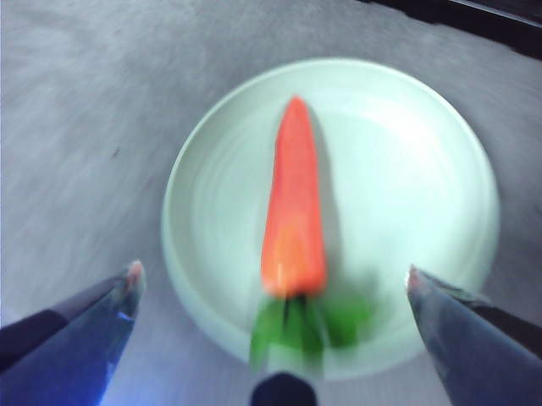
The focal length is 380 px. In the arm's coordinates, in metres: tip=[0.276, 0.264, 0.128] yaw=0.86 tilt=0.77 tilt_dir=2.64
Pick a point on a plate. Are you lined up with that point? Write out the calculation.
Plate: at (423, 169)
Where the gripper would land if it went straight down: (305, 303)
Error right in the image ~ 0.074 m
Error up in the image ~ 0.084 m
Image right, in the arm's axes = (cos(yaw), sin(yaw)) = (cos(0.86), sin(0.86)) = (0.652, 0.758)
Image up, in the arm's axes = (-sin(yaw), cos(yaw)) = (-0.758, 0.652)
Move = error right * image right + error up * image up = 0.074 * (0.652, 0.758) + 0.084 * (-0.758, 0.652) = (-0.015, 0.111) m
Target = tip + move = (0.276, 0.264) + (-0.015, 0.111) = (0.261, 0.375) m
Length of the move = sqrt((-0.015)**2 + 0.111**2) = 0.112 m
Lined up (within 0.02 m)? 0.112 >= 0.02, so no
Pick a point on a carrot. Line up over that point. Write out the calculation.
Carrot: at (295, 212)
Where the gripper would land if it went straight down: (305, 303)
Error right in the image ~ -0.004 m
Error up in the image ~ 0.051 m
Image right, in the arm's axes = (cos(yaw), sin(yaw)) = (cos(0.86), sin(0.86)) = (0.652, 0.758)
Image up, in the arm's axes = (-sin(yaw), cos(yaw)) = (-0.758, 0.652)
Move = error right * image right + error up * image up = -0.004 * (0.652, 0.758) + 0.051 * (-0.758, 0.652) = (-0.041, 0.030) m
Target = tip + move = (0.276, 0.264) + (-0.041, 0.030) = (0.235, 0.294) m
Length of the move = sqrt((-0.041)**2 + 0.030**2) = 0.051 m
Lined up before the move (within 0.02 m)? 0.051 >= 0.02, so no
